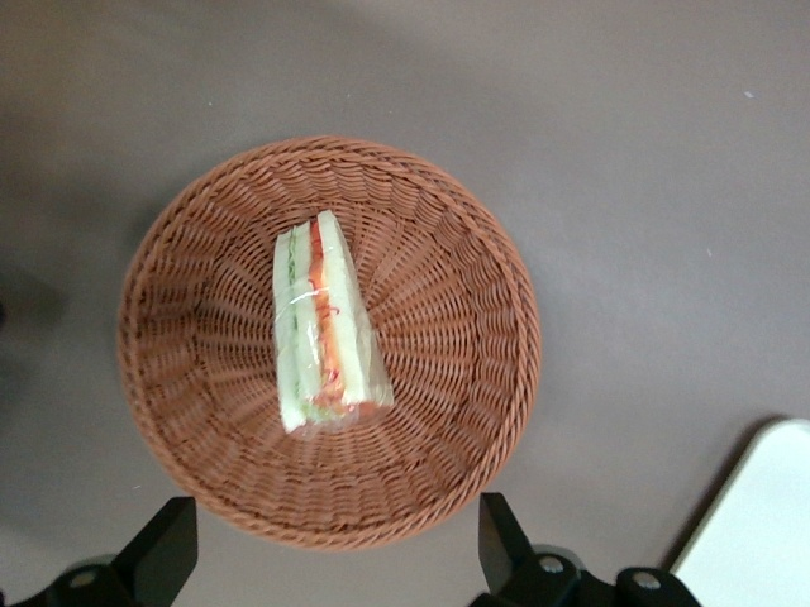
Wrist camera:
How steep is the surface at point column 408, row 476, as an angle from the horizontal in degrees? 62
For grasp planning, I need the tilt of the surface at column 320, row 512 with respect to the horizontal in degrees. 55
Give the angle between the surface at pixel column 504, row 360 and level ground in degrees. 63
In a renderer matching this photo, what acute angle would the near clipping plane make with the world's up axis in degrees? 82
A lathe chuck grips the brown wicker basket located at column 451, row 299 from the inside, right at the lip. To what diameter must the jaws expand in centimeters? 27
